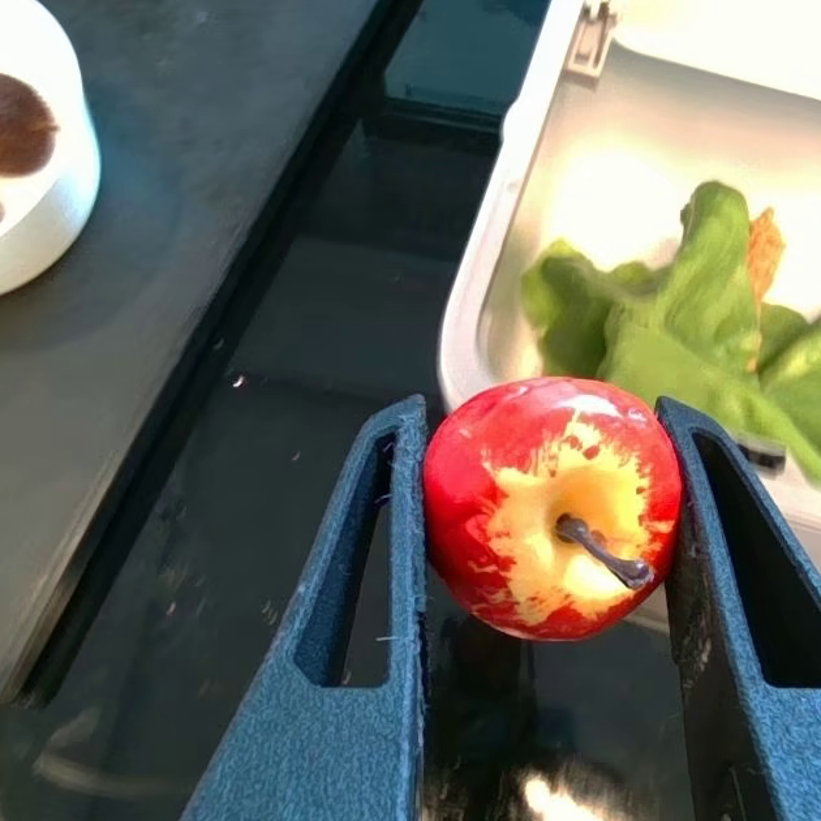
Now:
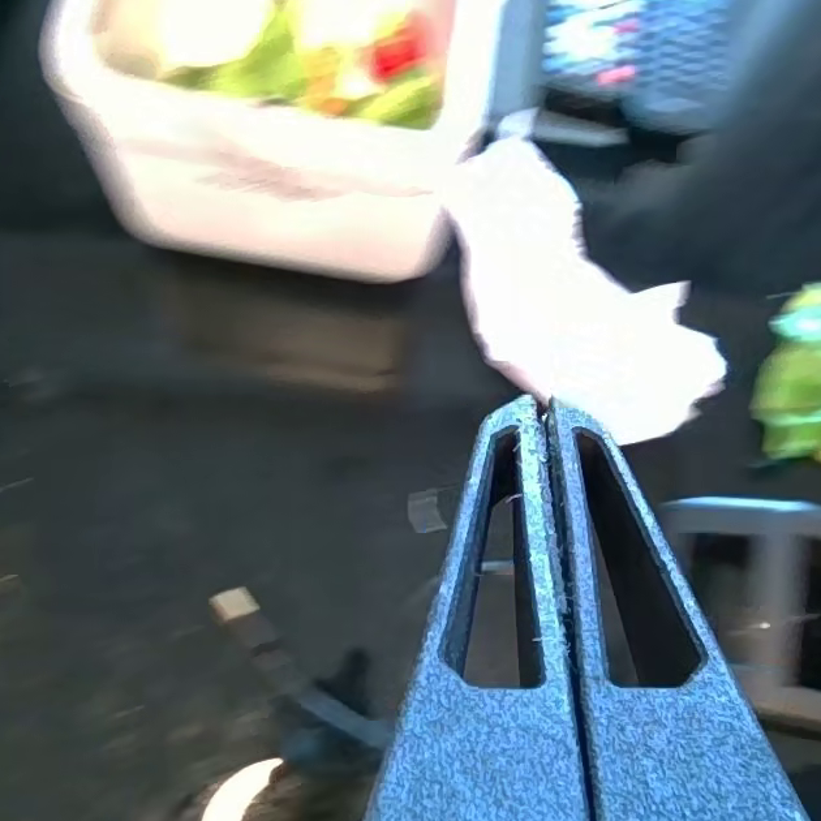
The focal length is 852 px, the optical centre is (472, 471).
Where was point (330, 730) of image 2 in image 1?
out of view
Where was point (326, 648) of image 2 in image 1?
out of view
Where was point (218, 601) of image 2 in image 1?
out of view
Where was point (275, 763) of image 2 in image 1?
out of view
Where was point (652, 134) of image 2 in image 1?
out of view
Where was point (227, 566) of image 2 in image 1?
out of view
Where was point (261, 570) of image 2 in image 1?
out of view
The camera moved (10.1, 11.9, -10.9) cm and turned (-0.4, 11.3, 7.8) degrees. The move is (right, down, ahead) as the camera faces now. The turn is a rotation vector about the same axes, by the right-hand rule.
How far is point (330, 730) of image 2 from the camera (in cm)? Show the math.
Match in image 1: out of view, so can't triangulate
Depth ≈ 36.3 cm
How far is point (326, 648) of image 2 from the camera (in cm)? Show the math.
Match in image 1: out of view, so can't triangulate
Depth ≈ 37.1 cm
